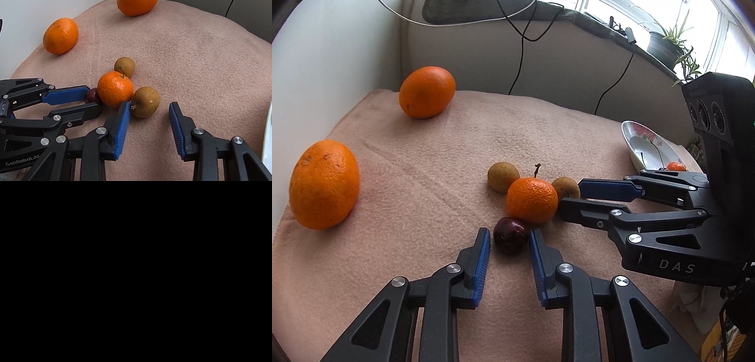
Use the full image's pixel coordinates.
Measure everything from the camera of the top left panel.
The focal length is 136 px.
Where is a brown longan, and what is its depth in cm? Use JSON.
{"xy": [145, 102], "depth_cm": 11.2}
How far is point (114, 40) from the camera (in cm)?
20.4
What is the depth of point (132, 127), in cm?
12.1
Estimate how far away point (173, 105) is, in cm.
11.0
